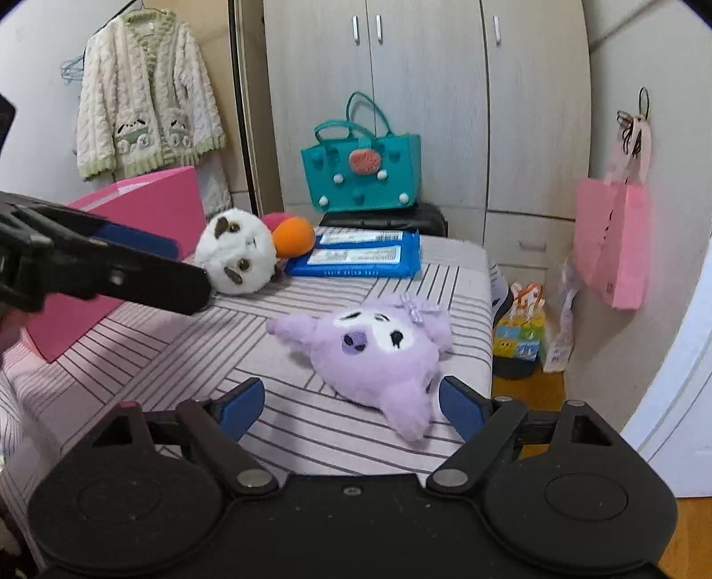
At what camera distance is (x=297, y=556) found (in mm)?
39

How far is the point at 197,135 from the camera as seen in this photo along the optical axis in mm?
1022

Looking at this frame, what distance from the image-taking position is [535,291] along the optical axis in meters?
1.014

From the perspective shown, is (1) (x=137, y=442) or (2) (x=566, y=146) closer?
(1) (x=137, y=442)

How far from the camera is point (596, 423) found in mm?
68

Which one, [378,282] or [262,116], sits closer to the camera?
[378,282]

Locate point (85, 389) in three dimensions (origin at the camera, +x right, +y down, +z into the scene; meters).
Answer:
(-0.210, 0.064, 0.195)

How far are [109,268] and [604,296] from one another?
31.48 inches

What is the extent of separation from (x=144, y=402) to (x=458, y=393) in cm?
19.6

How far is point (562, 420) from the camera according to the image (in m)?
0.072

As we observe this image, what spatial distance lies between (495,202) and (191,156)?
3.566 ft

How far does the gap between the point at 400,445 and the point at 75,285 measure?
0.520ft

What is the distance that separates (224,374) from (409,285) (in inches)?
7.03

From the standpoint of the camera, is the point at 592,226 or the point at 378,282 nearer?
the point at 378,282

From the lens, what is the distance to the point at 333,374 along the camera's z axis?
0.586 ft

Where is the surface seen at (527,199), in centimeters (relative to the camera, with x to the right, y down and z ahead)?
(57.2, -35.2, 92.4)

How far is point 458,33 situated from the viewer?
698 millimetres

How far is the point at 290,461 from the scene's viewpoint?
15.4cm

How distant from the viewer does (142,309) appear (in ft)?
0.962

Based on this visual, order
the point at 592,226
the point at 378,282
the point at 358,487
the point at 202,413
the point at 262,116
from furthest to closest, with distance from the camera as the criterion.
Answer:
1. the point at 262,116
2. the point at 592,226
3. the point at 378,282
4. the point at 202,413
5. the point at 358,487

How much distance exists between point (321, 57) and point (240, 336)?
1.016 metres

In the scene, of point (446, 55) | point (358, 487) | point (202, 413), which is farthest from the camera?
point (446, 55)

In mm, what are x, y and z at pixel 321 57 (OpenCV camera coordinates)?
(-96, -804, 840)
